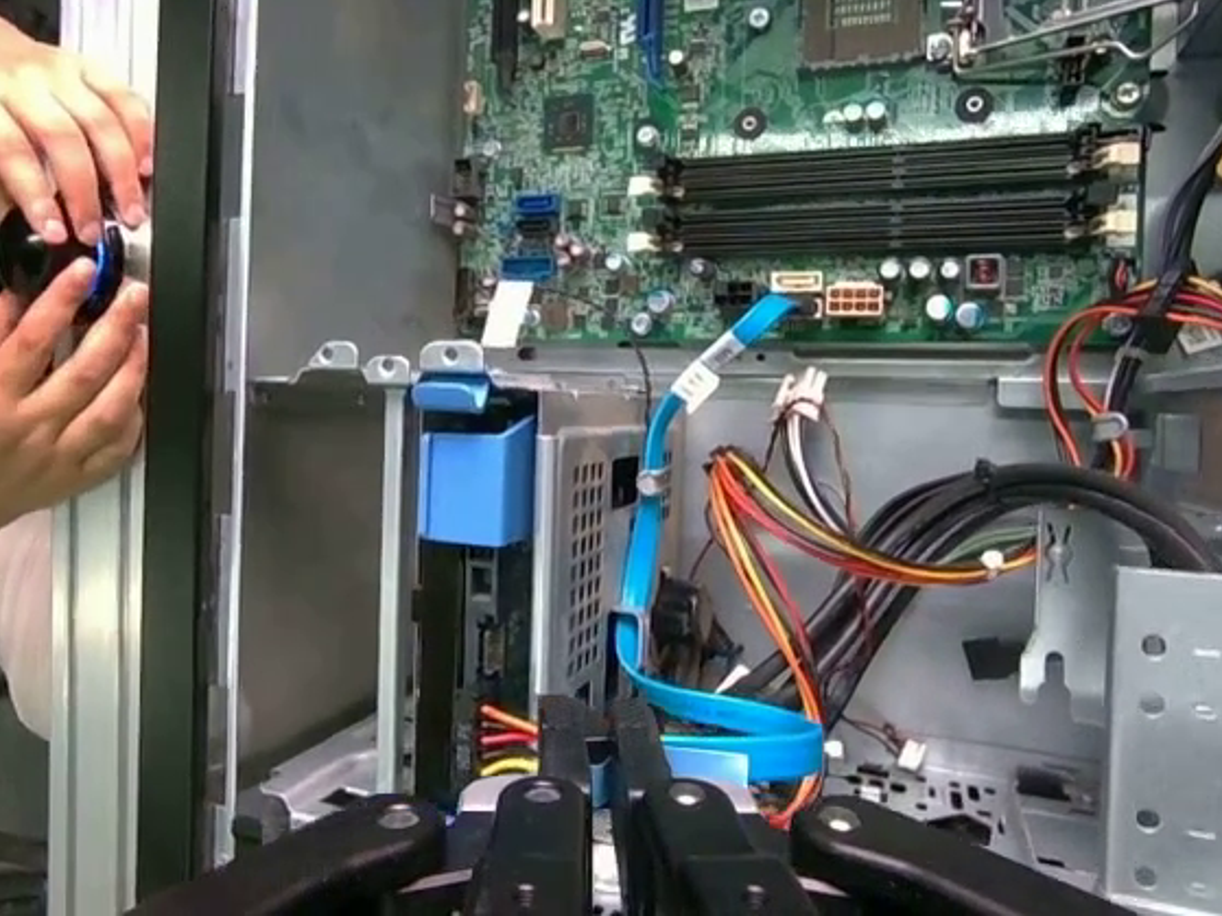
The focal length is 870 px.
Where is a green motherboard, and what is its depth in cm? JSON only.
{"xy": [733, 108], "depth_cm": 32.1}
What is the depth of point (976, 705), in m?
0.30
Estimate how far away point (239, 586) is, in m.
0.22
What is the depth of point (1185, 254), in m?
0.26
